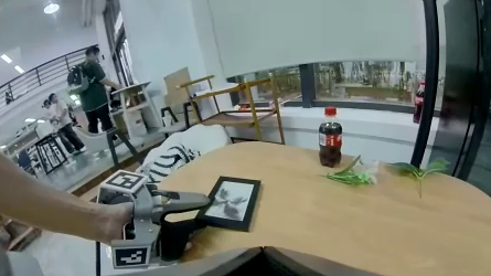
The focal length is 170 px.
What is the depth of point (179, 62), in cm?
163.8
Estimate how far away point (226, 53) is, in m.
1.448
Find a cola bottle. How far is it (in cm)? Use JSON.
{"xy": [329, 136], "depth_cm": 38.7}
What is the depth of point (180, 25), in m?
1.337
